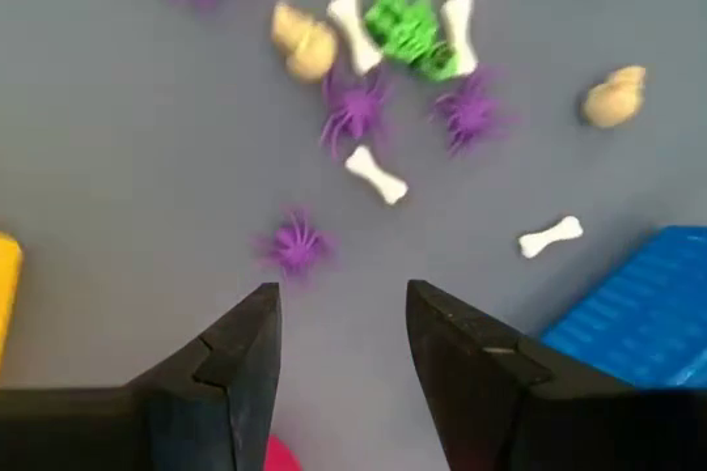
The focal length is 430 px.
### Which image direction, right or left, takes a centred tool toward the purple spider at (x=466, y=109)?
Right.

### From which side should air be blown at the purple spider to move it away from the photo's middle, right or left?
Left.

